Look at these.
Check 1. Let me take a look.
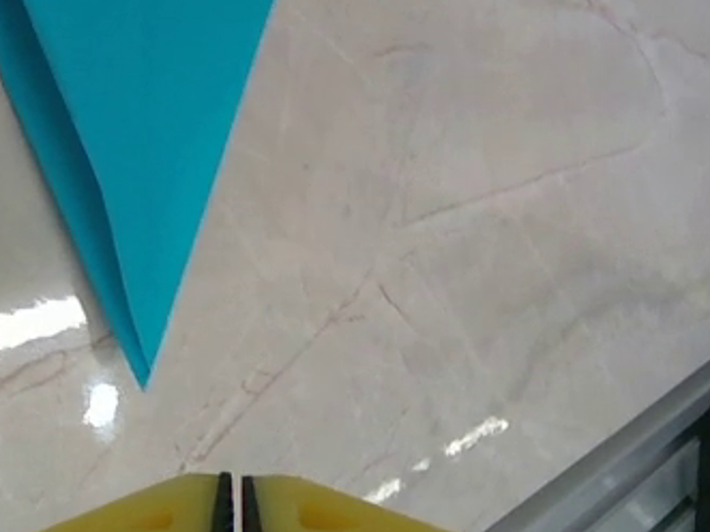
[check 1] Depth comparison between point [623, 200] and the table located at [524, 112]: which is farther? Point [623, 200]
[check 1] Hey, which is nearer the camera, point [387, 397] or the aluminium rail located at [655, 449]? Point [387, 397]
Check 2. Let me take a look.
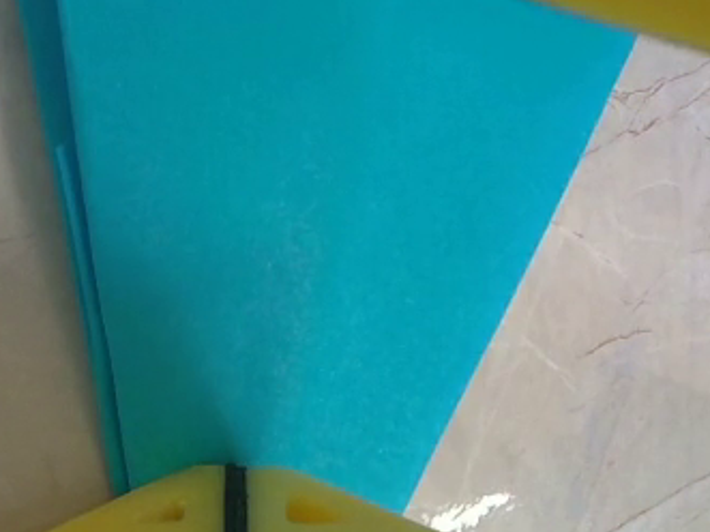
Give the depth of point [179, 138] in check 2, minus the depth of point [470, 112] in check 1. -12 cm
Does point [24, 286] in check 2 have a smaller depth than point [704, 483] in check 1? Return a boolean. True
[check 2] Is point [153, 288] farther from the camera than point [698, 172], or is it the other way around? Point [698, 172]
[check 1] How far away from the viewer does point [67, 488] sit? ~14 cm
